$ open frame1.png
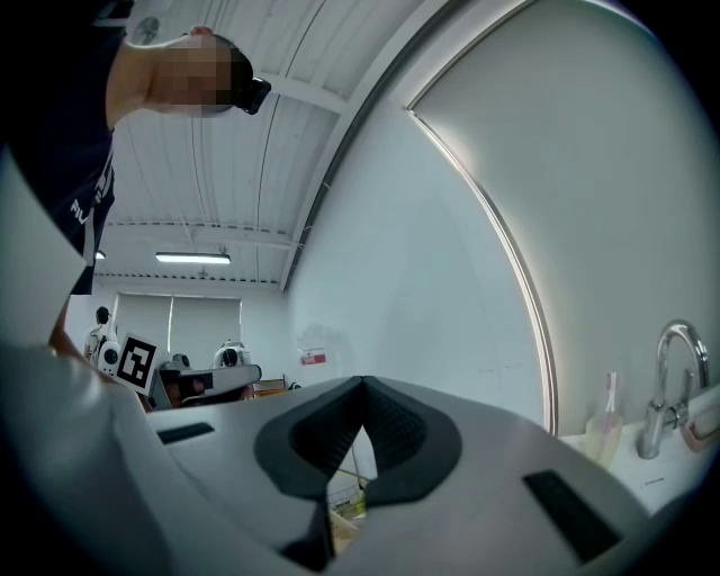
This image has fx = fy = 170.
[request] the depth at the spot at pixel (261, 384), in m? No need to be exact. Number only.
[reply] 3.2
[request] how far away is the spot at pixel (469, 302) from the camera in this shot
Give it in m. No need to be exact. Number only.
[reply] 0.4
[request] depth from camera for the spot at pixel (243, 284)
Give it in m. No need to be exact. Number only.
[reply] 3.8
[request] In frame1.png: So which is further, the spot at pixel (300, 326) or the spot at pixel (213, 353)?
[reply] spot at pixel (213, 353)
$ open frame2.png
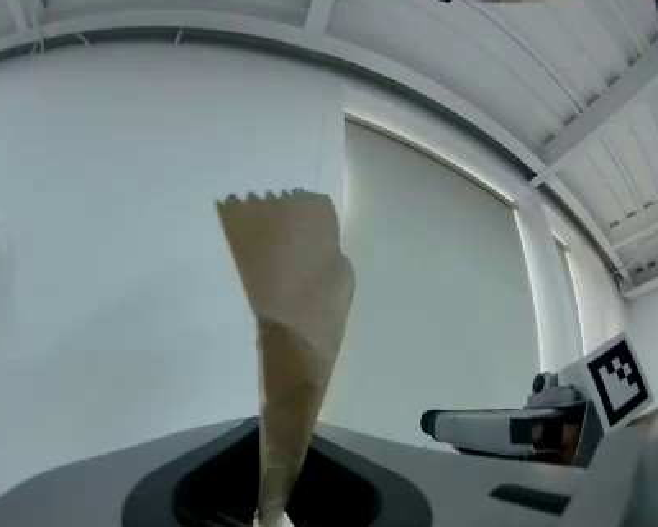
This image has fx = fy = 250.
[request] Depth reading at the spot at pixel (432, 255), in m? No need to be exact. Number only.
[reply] 1.2
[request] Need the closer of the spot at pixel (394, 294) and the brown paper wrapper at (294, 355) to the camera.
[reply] brown paper wrapper at (294, 355)
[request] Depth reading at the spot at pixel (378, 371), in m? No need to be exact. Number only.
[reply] 0.9
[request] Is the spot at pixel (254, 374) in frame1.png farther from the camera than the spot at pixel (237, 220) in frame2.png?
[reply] Yes
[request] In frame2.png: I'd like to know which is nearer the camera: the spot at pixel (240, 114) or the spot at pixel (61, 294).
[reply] spot at pixel (61, 294)
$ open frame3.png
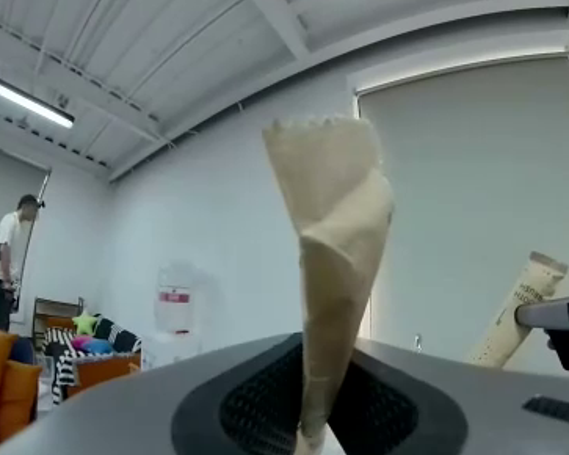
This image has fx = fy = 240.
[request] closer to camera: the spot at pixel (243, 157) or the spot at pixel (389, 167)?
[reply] spot at pixel (389, 167)
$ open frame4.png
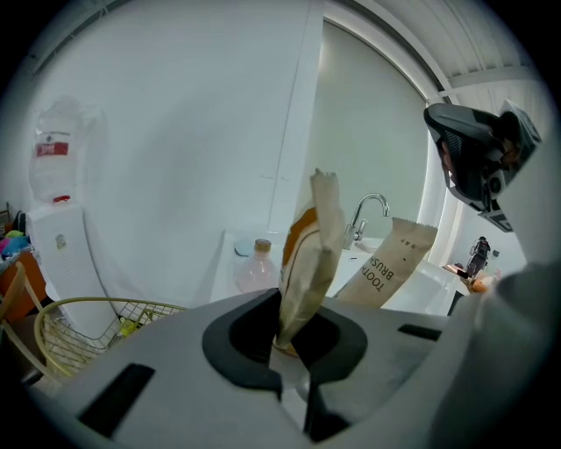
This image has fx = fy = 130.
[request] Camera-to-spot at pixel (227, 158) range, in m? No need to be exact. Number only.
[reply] 0.4
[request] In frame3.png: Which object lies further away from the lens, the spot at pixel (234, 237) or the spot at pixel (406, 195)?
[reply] spot at pixel (234, 237)
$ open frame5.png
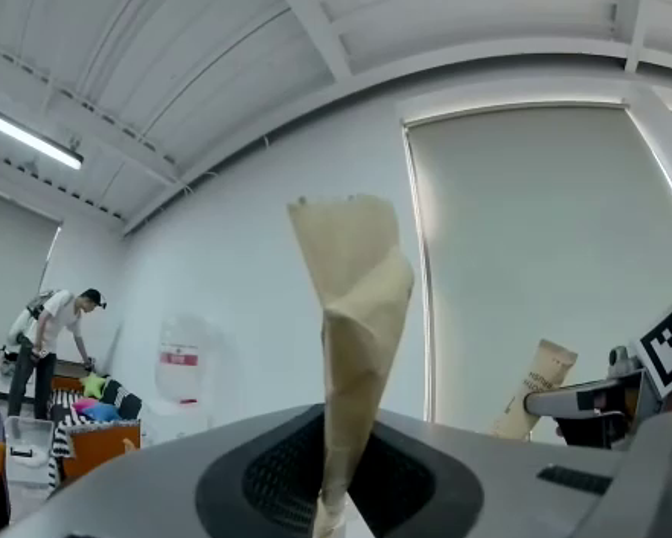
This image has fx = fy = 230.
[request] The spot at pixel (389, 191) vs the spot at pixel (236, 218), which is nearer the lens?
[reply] spot at pixel (389, 191)
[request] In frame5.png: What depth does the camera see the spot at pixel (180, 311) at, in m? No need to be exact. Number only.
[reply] 1.5
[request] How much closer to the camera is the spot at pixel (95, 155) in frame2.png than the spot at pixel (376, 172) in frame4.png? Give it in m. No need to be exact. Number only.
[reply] 0.2
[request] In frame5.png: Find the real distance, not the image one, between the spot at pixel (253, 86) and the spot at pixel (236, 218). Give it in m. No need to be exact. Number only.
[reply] 1.1
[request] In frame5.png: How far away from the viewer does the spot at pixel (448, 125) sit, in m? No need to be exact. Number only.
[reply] 1.3
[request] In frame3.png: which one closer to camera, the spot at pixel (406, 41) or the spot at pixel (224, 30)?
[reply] spot at pixel (406, 41)
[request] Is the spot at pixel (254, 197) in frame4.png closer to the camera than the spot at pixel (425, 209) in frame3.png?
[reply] Yes
